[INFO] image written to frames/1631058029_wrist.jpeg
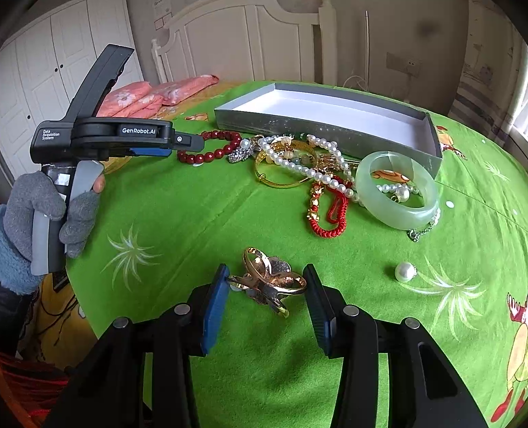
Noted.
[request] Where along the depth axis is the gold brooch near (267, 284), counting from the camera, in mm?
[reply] 108 mm
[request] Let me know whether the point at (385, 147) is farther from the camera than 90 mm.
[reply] Yes
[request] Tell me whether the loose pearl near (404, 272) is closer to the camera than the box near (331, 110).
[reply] Yes
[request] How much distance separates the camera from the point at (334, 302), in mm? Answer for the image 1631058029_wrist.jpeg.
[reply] 79 mm
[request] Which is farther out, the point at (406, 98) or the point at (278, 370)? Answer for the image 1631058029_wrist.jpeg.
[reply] The point at (406, 98)
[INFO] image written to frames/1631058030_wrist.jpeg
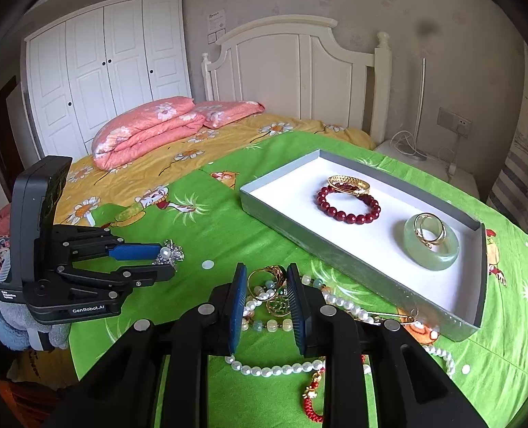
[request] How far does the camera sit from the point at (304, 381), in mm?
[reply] 112 mm
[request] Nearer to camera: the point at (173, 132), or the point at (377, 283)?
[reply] The point at (377, 283)
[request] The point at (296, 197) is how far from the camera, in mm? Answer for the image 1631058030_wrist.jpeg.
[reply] 276 mm
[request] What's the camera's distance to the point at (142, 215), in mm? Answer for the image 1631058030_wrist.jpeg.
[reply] 282 mm
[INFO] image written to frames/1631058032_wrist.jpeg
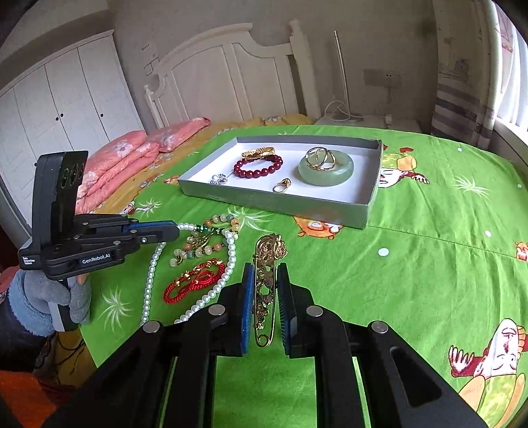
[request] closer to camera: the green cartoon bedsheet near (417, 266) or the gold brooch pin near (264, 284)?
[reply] The gold brooch pin
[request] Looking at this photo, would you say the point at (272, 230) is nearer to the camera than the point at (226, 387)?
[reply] No
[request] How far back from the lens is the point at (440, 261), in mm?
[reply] 139 mm
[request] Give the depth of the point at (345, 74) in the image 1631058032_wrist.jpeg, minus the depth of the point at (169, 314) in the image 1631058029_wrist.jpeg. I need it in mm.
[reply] 735 mm
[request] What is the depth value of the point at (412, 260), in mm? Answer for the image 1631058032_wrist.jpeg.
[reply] 153 mm
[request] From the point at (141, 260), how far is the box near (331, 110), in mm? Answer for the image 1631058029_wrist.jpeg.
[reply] 331 mm
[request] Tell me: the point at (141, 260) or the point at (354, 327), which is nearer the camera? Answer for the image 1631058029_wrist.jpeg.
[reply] The point at (354, 327)
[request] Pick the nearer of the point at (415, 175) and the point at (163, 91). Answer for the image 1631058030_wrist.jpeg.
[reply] The point at (415, 175)
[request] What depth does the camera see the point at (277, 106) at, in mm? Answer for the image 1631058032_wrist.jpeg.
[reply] 1120 mm
